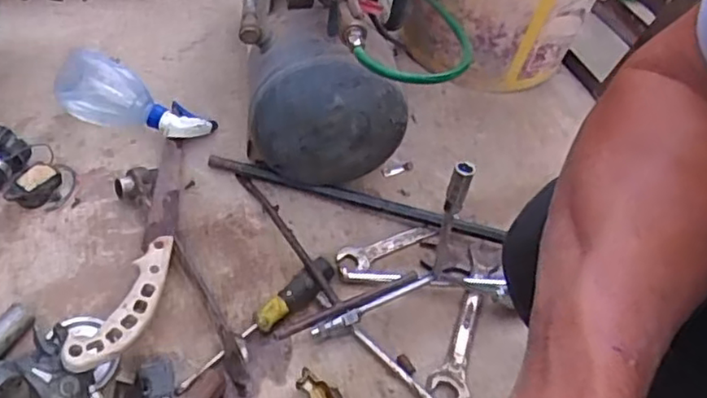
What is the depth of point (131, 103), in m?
0.787
